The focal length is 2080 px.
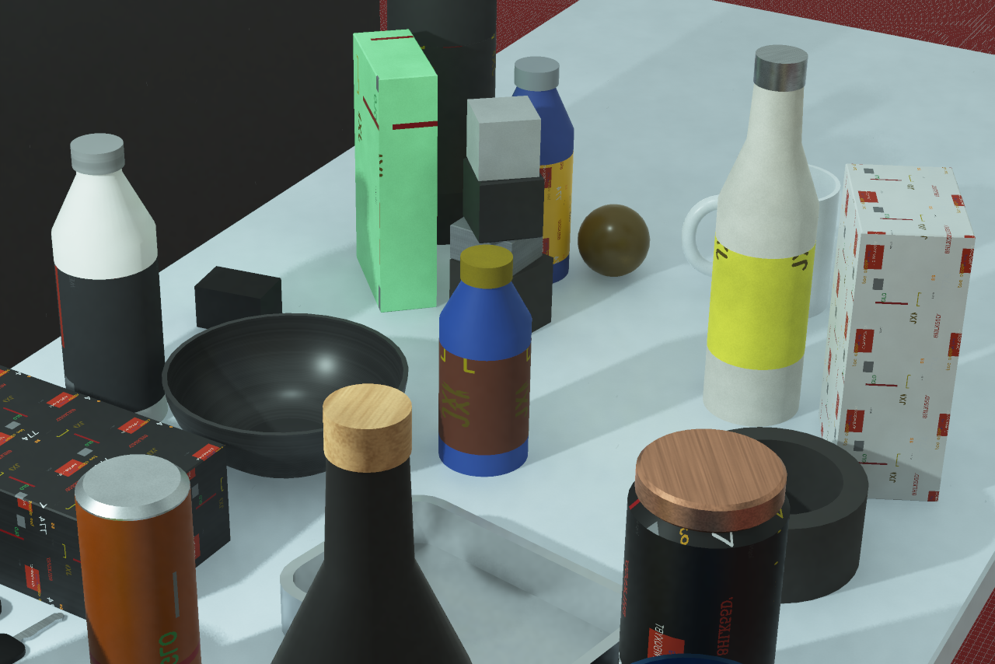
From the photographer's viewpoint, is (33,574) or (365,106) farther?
(365,106)

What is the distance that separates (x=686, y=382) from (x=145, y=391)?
339 millimetres

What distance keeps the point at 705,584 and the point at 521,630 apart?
172 mm

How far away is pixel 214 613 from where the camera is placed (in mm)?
1097

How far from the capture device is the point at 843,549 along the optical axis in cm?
111.4

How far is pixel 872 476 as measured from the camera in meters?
1.198

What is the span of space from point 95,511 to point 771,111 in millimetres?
469

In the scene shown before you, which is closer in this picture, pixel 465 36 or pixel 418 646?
pixel 418 646

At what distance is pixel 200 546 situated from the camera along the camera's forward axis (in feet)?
3.708

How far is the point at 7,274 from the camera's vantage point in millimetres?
1720

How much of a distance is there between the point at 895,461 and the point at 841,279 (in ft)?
0.357

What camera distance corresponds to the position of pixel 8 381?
118.0cm

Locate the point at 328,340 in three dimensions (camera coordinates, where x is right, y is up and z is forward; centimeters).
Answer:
(-10.4, -0.5, 127.9)

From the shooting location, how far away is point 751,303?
4.053ft

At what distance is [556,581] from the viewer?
1.096 m

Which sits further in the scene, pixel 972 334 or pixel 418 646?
pixel 972 334

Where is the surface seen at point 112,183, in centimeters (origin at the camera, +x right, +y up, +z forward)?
(-22.1, 8.5, 119.2)
